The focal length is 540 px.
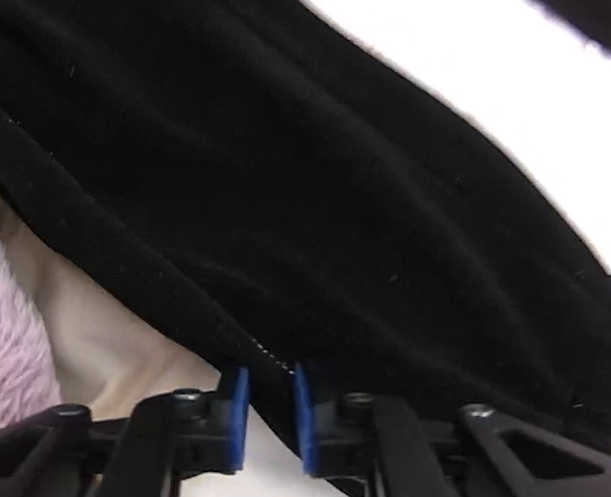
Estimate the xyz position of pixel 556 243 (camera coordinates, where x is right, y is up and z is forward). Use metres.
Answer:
(0.114, 0.002, 0.230)

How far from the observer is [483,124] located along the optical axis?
0.940ft

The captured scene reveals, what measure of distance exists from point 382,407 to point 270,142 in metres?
0.138

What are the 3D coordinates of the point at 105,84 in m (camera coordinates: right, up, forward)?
(-0.080, 0.066, 0.203)

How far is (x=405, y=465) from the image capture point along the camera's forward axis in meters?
0.075

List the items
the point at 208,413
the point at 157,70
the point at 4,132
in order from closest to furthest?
the point at 208,413 < the point at 4,132 < the point at 157,70

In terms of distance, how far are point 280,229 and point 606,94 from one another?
27.2 cm

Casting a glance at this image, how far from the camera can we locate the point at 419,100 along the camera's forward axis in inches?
9.03

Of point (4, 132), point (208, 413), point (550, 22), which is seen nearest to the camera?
point (208, 413)

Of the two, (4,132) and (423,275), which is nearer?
(4,132)

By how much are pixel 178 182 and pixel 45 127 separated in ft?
0.195

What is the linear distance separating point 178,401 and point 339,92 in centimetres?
16.1

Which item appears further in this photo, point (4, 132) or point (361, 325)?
point (361, 325)

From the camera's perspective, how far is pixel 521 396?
0.220m

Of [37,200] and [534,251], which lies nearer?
[37,200]

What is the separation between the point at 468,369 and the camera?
220 millimetres

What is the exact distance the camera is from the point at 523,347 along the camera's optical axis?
21.9cm

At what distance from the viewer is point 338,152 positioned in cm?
21.4

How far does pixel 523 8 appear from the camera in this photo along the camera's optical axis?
325 millimetres

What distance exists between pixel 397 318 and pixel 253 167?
0.083m

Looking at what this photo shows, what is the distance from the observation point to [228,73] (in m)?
0.213

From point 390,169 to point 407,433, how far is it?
0.468 feet

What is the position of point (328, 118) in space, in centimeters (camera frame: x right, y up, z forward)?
(0.9, 5.2, 21.4)
